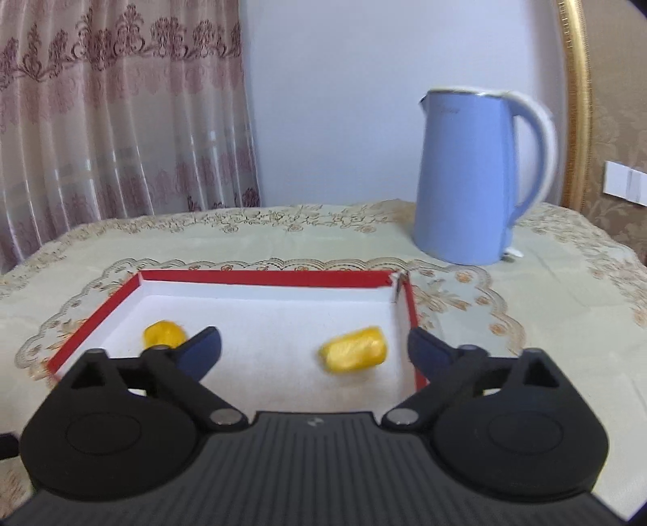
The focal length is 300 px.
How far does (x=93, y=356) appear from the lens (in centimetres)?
7.2

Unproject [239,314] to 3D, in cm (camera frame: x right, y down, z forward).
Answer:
(-7.7, 6.1, 30.5)

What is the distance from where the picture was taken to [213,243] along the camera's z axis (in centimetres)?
48.4

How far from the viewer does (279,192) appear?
136.6 cm

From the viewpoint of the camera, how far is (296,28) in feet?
3.198

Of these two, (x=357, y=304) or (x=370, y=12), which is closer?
(x=357, y=304)

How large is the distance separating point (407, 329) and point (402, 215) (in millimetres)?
328

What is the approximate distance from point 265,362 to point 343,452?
210mm

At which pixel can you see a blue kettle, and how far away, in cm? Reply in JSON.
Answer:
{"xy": [469, 178], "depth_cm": 33.2}

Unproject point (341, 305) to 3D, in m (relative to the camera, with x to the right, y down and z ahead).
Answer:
(0.028, 0.050, 0.306)

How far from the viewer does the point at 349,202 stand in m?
1.235

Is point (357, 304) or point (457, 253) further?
point (457, 253)

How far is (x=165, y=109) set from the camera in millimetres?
939

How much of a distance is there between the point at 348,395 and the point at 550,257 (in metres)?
0.381

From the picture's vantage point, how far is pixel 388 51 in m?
0.894

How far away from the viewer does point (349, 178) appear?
46.83 inches

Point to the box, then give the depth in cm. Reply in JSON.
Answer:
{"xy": [263, 277], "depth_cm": 32.0}

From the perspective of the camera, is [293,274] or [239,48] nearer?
[293,274]

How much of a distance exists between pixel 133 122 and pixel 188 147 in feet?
0.935
